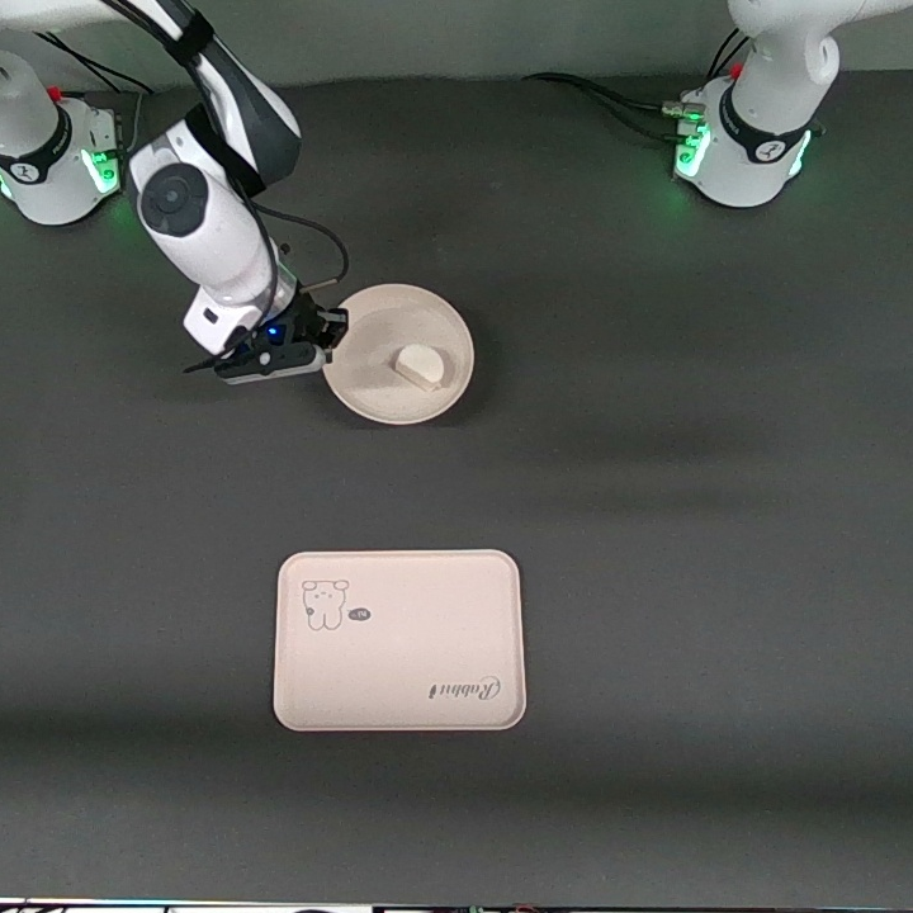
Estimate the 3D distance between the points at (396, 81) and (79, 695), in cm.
102.7
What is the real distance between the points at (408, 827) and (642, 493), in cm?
50.4
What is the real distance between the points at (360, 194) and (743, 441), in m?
0.65
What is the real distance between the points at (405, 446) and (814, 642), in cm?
55.9
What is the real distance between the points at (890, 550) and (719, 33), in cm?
80.9
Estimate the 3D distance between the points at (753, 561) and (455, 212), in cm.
64.2
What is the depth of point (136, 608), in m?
1.06
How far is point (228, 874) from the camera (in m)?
0.94
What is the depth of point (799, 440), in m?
1.09
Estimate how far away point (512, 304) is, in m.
1.19
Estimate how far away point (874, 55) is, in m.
1.30
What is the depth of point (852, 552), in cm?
103.8
